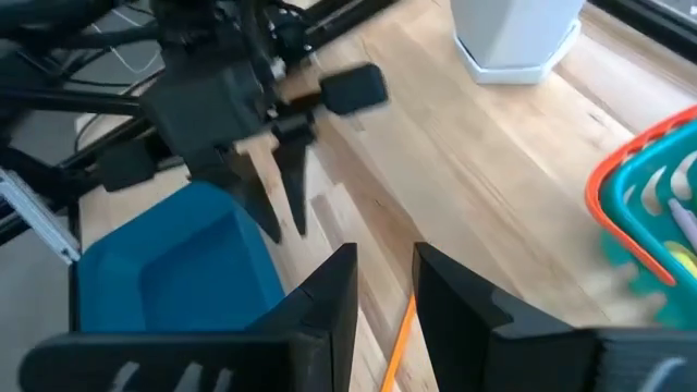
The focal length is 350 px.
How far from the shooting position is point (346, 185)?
0.406 m

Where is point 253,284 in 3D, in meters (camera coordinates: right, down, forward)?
(-0.111, 0.096, 0.384)

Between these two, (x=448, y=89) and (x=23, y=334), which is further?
(x=23, y=334)

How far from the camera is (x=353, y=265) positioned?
87 mm

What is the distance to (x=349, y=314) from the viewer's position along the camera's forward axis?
0.244ft

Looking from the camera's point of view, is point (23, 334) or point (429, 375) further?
point (23, 334)

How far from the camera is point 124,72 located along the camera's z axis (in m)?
2.214

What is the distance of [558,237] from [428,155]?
0.152 metres

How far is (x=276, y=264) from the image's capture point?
0.387 metres

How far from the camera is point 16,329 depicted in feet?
5.141

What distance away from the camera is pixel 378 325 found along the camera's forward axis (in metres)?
0.328

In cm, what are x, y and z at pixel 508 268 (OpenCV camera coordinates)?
(13.9, 6.5, 31.8)

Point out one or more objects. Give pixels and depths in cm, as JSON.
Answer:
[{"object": "basket", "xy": [653, 207], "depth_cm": 30.0}]

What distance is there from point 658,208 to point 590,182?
0.108 meters

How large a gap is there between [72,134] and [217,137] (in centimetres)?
56.5

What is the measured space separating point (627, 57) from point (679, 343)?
0.457 m

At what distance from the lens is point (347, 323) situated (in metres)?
0.073

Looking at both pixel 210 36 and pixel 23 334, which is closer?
pixel 210 36
